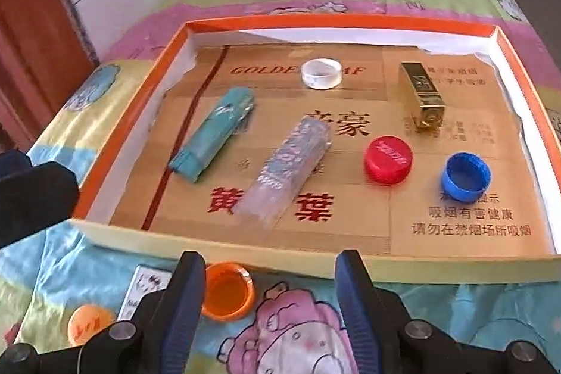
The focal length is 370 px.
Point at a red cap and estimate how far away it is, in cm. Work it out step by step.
Position in the image: (387, 159)
Edges: (364, 160), (412, 160)
Apparent span = 412 - 364 = 48 px
True span: about 3.0 cm
Distance = focal length * true span / apparent span = 370 * 3.0 / 48 = 23.1 cm
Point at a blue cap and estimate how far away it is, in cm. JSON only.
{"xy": [467, 175], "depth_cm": 20.5}
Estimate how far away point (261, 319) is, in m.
0.175
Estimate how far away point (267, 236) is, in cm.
20.5
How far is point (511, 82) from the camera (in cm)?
24.7
